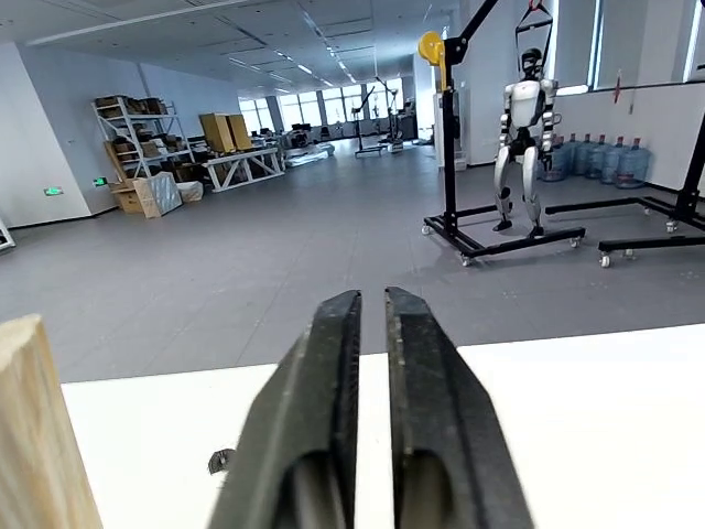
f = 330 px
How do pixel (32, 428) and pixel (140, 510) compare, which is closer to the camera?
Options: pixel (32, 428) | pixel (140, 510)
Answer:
pixel (32, 428)
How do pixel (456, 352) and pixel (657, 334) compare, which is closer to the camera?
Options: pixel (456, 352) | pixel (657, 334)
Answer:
pixel (456, 352)
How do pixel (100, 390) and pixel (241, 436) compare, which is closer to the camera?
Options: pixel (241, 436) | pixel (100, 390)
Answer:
pixel (241, 436)
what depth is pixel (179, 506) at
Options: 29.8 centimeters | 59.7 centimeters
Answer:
29.8 centimeters
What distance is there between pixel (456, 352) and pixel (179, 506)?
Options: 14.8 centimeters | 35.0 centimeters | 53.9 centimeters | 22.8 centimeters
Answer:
35.0 centimeters
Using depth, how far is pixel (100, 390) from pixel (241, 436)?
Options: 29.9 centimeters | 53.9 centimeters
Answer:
53.9 centimeters
